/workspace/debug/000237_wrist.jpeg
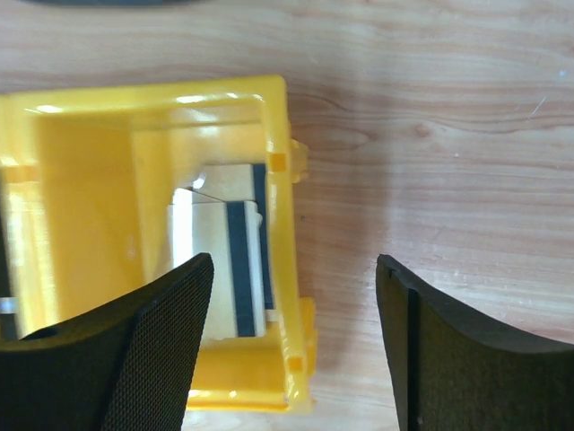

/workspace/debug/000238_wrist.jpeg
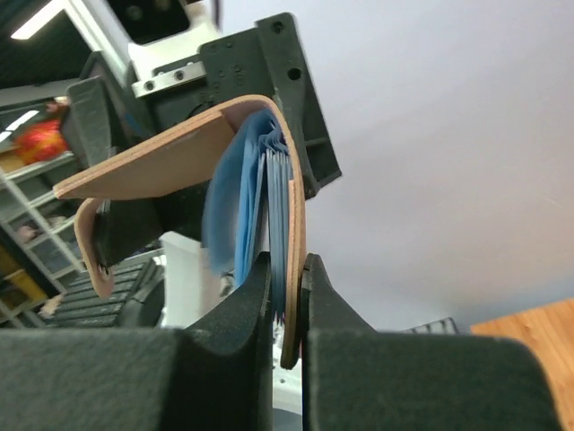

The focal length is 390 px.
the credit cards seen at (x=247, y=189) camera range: 13 cm
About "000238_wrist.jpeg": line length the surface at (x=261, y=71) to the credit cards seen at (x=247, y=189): 13 cm
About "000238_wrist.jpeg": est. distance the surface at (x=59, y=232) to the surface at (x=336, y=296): 451 cm
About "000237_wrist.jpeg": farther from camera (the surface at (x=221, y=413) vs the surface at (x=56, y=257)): The surface at (x=221, y=413)
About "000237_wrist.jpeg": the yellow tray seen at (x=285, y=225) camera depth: 16 cm
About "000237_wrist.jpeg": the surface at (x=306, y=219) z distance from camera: 24 cm
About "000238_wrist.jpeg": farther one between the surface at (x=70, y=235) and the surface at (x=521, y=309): The surface at (x=70, y=235)
